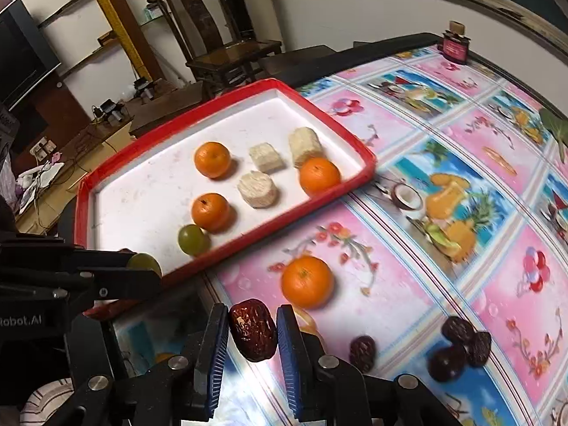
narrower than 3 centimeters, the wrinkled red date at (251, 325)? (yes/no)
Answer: Yes
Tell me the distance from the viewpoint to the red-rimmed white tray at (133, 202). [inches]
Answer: 11
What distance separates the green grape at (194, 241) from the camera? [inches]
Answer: 9
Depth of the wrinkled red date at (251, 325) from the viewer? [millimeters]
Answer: 113
